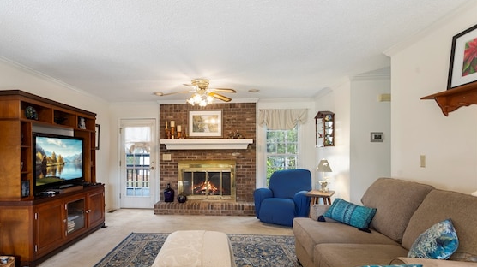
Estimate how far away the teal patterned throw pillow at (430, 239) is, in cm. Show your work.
Edge pixels: (411, 245), (459, 245)
Physical size ~ 28.2 cm
Size in pixels = 459 - 411 = 48 px
Focal length ~ 250 px
Depth = focal length * physical size / size in pixels = 250 * 28.2 / 48 = 146.9 cm
